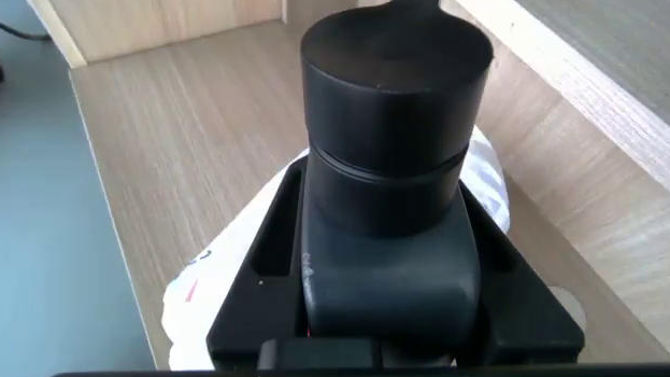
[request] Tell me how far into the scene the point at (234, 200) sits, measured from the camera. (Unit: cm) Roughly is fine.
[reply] ~42 centimetres
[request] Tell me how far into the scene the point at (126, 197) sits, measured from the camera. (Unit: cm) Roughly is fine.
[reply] ~41 centimetres
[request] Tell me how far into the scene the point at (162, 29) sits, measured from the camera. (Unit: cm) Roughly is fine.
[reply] ~54 centimetres
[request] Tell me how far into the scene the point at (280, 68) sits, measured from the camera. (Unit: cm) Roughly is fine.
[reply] ~54 centimetres
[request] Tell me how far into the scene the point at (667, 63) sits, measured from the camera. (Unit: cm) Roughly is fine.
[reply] ~25 centimetres
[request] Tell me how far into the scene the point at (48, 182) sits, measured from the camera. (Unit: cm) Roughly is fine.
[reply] ~110 centimetres
